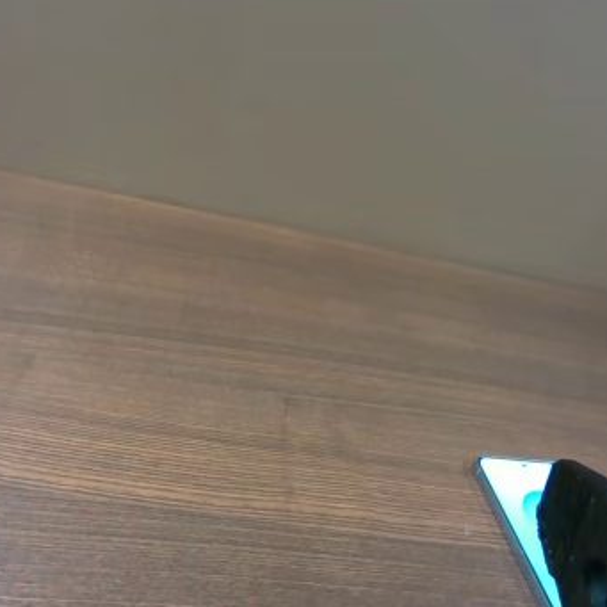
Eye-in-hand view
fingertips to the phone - 32 cm
